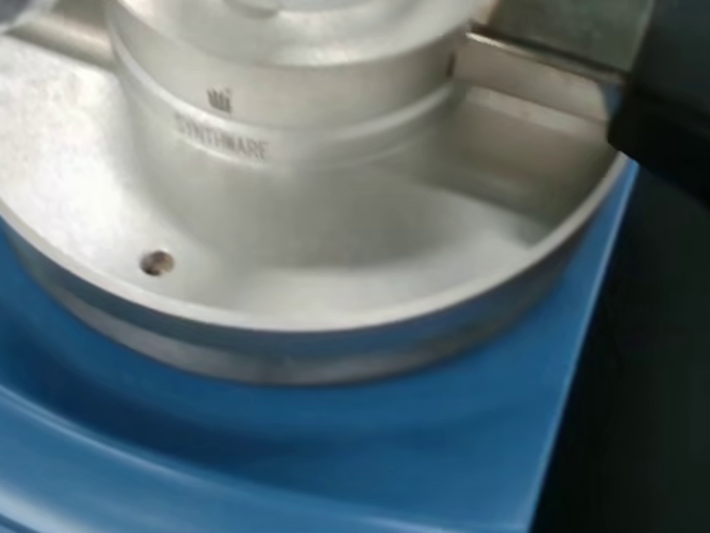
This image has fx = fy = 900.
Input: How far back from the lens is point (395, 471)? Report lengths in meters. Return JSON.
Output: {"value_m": 0.172}
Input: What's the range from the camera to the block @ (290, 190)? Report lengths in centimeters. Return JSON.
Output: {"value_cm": 16.6}
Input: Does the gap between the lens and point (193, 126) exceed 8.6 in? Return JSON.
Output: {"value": false}
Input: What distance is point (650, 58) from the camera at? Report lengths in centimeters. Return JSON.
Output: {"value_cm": 15.4}
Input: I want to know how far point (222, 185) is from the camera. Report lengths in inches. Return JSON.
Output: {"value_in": 6.5}
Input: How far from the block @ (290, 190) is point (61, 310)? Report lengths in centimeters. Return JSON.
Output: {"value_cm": 5.9}
